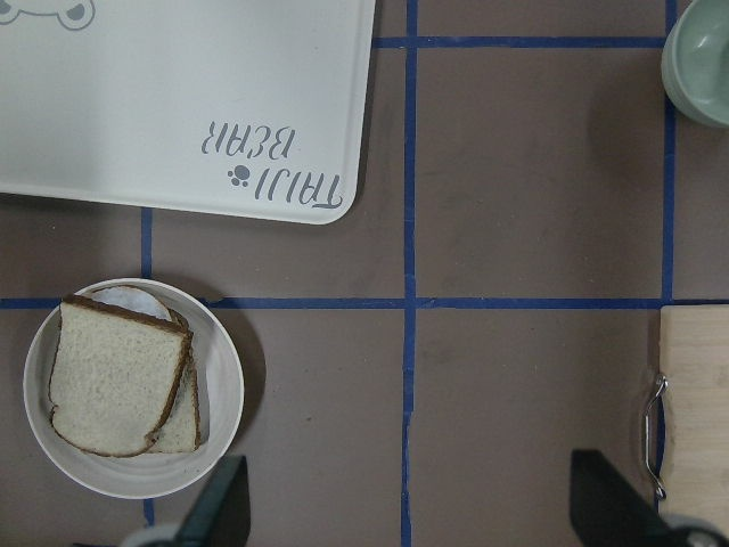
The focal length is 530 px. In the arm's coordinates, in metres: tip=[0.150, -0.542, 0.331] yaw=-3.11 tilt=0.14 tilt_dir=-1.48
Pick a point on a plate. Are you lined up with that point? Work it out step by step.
Plate: at (145, 475)
Spot straight below the gripper: (385, 344)
Gap right in the image ≈ -0.226 m
Gap up in the image ≈ -0.116 m
Image right, in the arm's axes = (cos(yaw), sin(yaw)) = (cos(-3.11), sin(-3.11)) = (-1.000, -0.032)
Image up, in the arm's axes = (-sin(yaw), cos(yaw)) = (0.032, -1.000)
Move = gap right × image right + gap up × image up = -0.226 × (-1.000, -0.032) + (-0.116) × (0.032, -1.000) = (0.222, 0.123) m
New position = tip + move = (0.150, -0.542) + (0.222, 0.123) = (0.372, -0.419) m
Length of the move = √(0.222² + 0.123²) = 0.254 m
Lined up (within 0.02 m)? 0.254 ≥ 0.02, so no
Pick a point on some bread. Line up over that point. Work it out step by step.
Bread: at (120, 358)
Spot straight below the gripper: (385, 344)
Gap right in the image ≈ -0.227 m
Gap up in the image ≈ -0.002 m
Image right, in the arm's axes = (cos(yaw), sin(yaw)) = (cos(-3.11), sin(-3.11)) = (-1.000, -0.032)
Image up, in the arm's axes = (-sin(yaw), cos(yaw)) = (0.032, -1.000)
Move = gap right × image right + gap up × image up = -0.227 × (-1.000, -0.032) + (-0.002) × (0.032, -1.000) = (0.227, 0.009) m
New position = tip + move = (0.150, -0.542) + (0.227, 0.009) = (0.377, -0.533) m
Length of the move = √(0.227² + 0.009²) = 0.227 m
Lined up to begin with (within 0.02 m)? 0.227 ≥ 0.02, so no
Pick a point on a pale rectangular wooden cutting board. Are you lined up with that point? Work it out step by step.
Pale rectangular wooden cutting board: at (695, 331)
Spot straight below the gripper: (385, 344)
Gap right in the image ≈ 0.277 m
Gap up in the image ≈ 0.006 m
Image right, in the arm's axes = (cos(yaw), sin(yaw)) = (cos(-3.11), sin(-3.11)) = (-1.000, -0.032)
Image up, in the arm's axes = (-sin(yaw), cos(yaw)) = (0.032, -1.000)
Move = gap right × image right + gap up × image up = 0.277 × (-1.000, -0.032) + 0.006 × (0.032, -1.000) = (-0.277, -0.015) m
New position = tip + move = (0.150, -0.542) + (-0.277, -0.015) = (-0.127, -0.557) m
Length of the move = √((-0.277)² + (-0.015)²) = 0.277 m
Lined up (within 0.02 m)? 0.277 ≥ 0.02, so no
